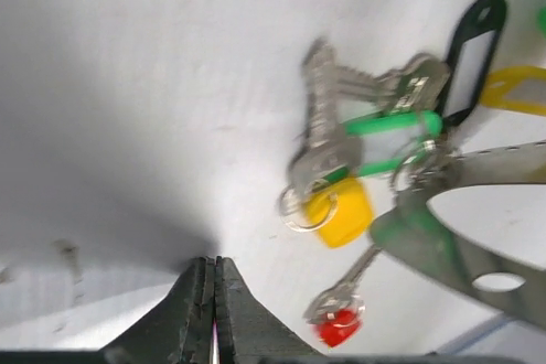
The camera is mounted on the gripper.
Is the straight-line distance from the robot's fingertips to the red-tagged key at 338,329 more than 4 cm? (Y/N)
Answer: Y
To drag the yellow-tagged key at 526,89 across to the red-tagged key at 338,329, does it go up or down in the image?
Answer: down
The yellow-tagged key at 526,89: which way does the red-tagged key at 338,329 have to move to get there, right or left?
Answer: right
After a forward step of 10 cm, would the gripper's fingertips sit beyond the yellow-tagged key at 526,89? (Y/N)
Answer: Y
